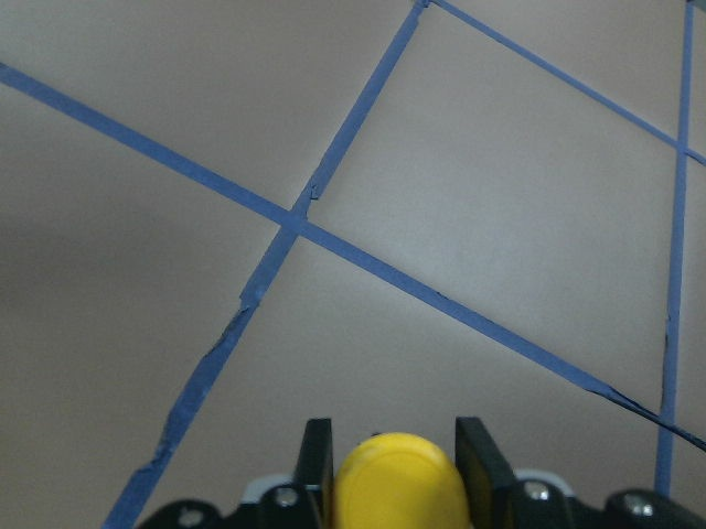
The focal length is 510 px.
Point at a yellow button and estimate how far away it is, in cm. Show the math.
Location: (398, 482)
Endpoints: (335, 481), (461, 481)
Span in the image = 461 - 335 = 126 px
Actual span ≈ 3.0 cm
Depth = focal length * actual span / span in the image = 510 * 3.0 / 126 = 12.1 cm
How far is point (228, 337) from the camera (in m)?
0.235
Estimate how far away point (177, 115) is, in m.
0.275
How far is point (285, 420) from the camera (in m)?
0.228
